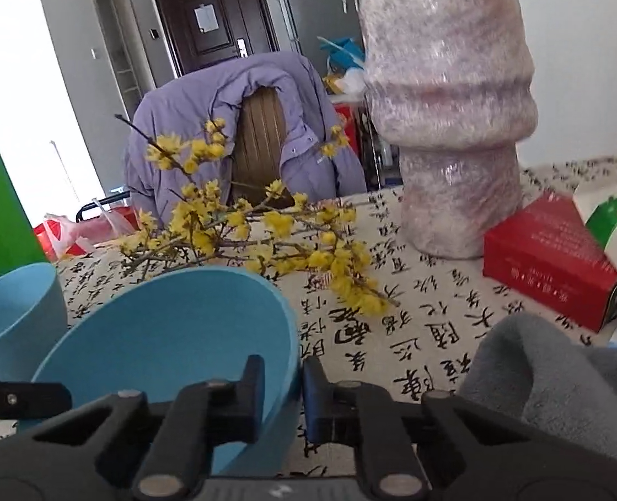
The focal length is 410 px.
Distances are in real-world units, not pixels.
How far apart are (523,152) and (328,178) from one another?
0.471m

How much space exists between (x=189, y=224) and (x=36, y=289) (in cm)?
16.6

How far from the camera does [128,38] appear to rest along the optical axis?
10.615 feet

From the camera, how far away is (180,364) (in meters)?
0.195

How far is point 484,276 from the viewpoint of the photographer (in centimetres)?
28.3

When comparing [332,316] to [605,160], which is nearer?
[332,316]

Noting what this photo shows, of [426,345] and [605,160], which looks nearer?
[426,345]

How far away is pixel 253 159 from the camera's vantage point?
939 mm

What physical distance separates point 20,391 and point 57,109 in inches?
106.94

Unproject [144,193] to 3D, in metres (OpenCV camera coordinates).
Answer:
(-0.424, -0.151, 1.000)

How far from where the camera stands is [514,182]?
292 mm

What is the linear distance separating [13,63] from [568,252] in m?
3.016

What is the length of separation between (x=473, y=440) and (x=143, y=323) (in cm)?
17.4

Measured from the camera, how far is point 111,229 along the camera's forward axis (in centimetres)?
124.1

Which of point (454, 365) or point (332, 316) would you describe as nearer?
point (454, 365)

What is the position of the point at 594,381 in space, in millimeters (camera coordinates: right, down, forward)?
(105, 46, 117)

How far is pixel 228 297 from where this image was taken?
0.186 m

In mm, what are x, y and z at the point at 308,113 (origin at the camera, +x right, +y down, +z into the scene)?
(2, -302, 873)

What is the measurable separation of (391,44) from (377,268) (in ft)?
0.558

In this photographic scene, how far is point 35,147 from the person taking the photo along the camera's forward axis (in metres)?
2.286

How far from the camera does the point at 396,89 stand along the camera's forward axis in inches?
10.32

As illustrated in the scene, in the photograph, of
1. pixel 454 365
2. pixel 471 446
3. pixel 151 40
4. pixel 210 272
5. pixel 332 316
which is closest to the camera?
pixel 471 446

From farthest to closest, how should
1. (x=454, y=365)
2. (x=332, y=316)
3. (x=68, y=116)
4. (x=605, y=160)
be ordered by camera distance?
(x=68, y=116)
(x=605, y=160)
(x=332, y=316)
(x=454, y=365)
